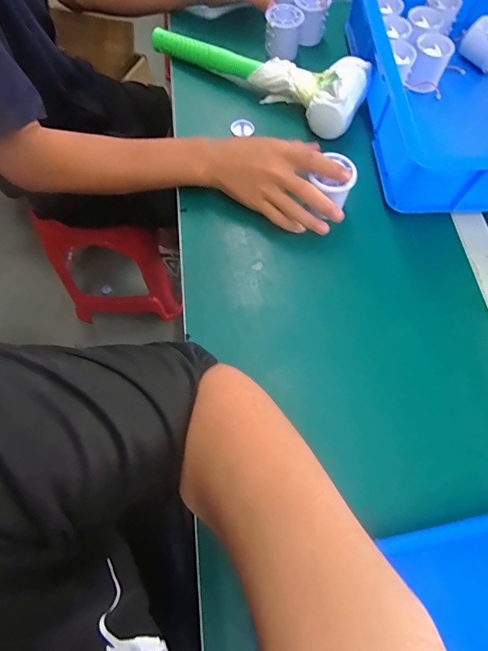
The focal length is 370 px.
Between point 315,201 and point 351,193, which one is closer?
point 315,201

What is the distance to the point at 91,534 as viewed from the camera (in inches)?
8.04

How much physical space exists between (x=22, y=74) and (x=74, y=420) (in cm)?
45.0

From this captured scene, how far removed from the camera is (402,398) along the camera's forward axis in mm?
397

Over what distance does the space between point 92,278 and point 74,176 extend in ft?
3.110

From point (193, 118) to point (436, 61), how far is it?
35.7 centimetres

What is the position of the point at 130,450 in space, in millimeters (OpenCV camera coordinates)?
(-60, 67, 197)

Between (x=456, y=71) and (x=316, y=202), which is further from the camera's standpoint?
(x=456, y=71)

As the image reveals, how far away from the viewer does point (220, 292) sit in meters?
0.426

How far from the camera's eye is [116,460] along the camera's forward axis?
18.9cm

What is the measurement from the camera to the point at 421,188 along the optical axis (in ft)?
1.416

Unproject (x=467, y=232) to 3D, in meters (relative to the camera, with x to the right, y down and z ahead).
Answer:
(0.277, -0.115, 0.457)

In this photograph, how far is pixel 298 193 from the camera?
42.0 cm

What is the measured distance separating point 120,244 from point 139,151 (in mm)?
522

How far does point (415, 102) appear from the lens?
53.5 centimetres

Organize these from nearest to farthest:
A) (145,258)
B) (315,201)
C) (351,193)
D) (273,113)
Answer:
(315,201) < (351,193) < (273,113) < (145,258)

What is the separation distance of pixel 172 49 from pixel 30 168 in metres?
0.301

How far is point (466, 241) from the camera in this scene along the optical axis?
45.4cm

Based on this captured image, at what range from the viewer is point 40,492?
0.159 meters

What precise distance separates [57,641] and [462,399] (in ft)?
1.282

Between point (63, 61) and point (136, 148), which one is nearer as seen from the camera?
point (136, 148)

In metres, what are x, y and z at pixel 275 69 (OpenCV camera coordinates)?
(0.044, -0.354, 0.510)

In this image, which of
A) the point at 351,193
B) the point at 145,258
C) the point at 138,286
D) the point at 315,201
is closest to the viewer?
the point at 315,201
